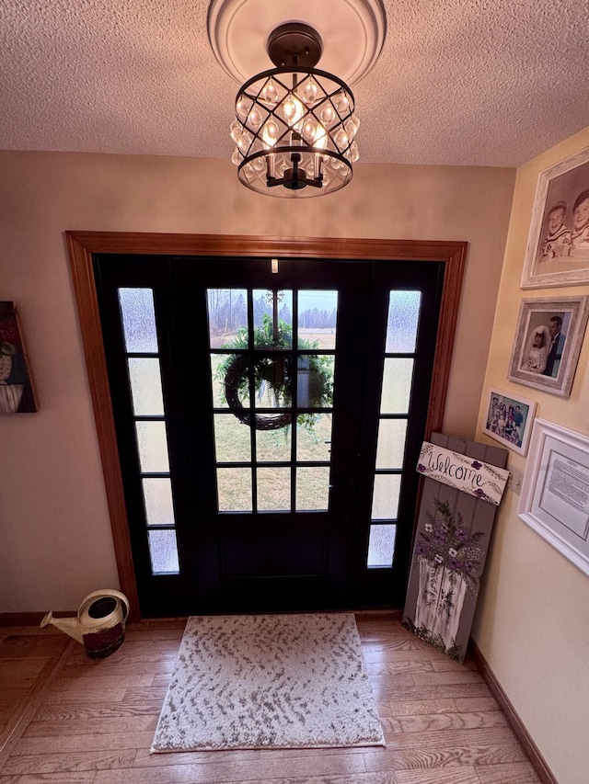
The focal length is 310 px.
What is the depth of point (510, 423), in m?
1.471
